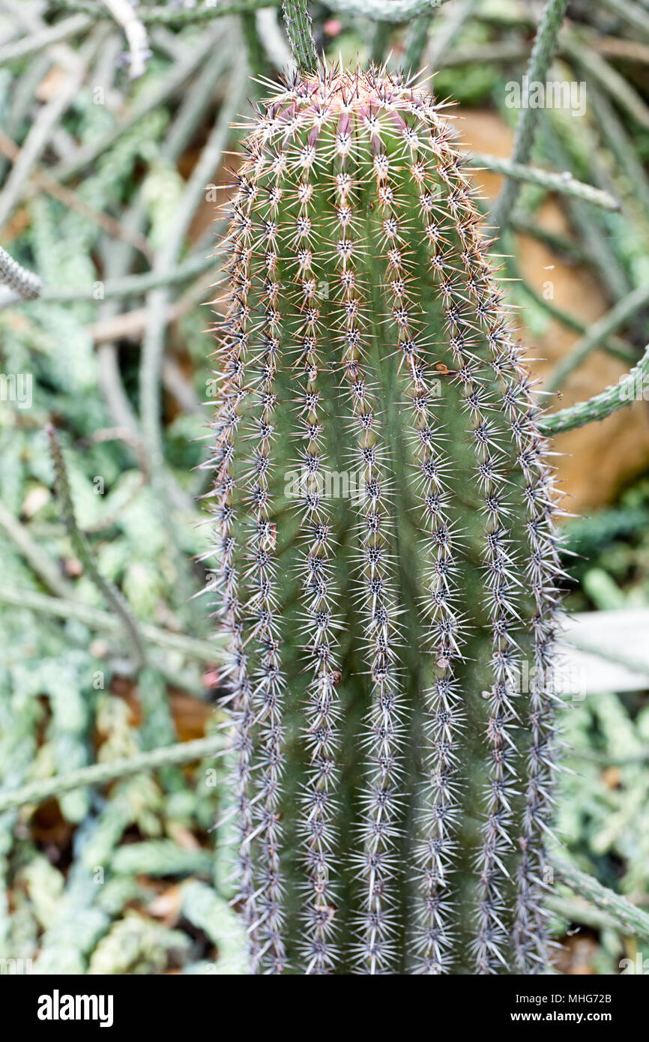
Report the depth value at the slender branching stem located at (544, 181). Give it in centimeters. 61.9 centimeters
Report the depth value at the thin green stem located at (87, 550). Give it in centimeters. 66.0 centimeters
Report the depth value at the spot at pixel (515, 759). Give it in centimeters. 53.3 centimeters
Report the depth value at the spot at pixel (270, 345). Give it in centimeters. 49.2 centimeters
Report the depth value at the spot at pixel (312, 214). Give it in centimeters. 48.1 centimeters
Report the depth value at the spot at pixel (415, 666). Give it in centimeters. 53.0 centimeters
